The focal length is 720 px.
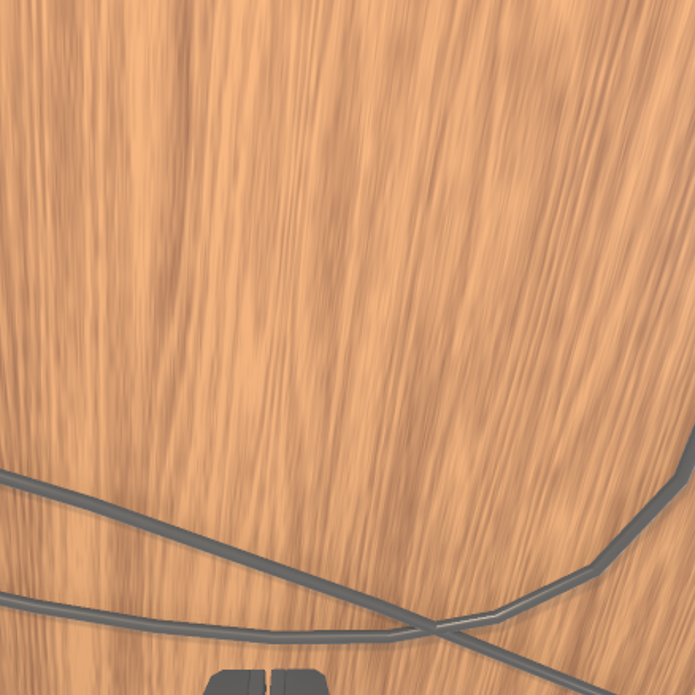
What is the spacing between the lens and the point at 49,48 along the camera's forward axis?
12.8 cm

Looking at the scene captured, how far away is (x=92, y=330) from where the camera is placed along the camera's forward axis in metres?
0.15

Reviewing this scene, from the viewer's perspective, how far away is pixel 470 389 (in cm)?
15.5

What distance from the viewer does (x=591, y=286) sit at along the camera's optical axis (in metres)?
0.15

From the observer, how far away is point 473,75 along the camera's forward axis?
0.13m

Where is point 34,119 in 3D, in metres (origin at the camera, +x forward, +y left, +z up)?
(0.133, 0.058, 0.042)

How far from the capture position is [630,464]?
16.3cm

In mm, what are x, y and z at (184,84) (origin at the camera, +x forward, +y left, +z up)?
(131, 30, 48)

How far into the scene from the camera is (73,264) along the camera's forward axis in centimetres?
14.3

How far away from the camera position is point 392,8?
0.419 feet

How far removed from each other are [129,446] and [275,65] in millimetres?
86

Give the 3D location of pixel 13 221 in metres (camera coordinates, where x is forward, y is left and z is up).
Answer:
(0.139, 0.066, 0.025)

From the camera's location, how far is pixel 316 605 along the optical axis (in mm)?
176
